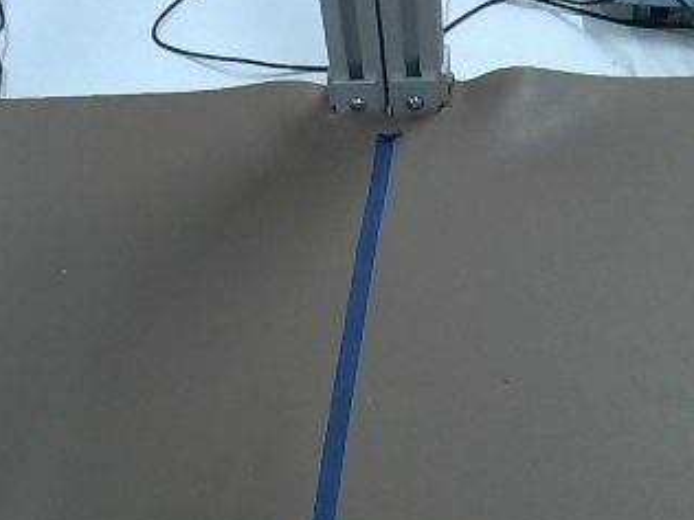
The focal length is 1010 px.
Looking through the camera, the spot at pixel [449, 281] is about twenty-one inches away.
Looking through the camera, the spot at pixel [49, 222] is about twenty-three inches away.
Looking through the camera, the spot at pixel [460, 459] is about eighteen inches away.
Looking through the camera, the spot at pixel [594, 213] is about twenty-one inches away.
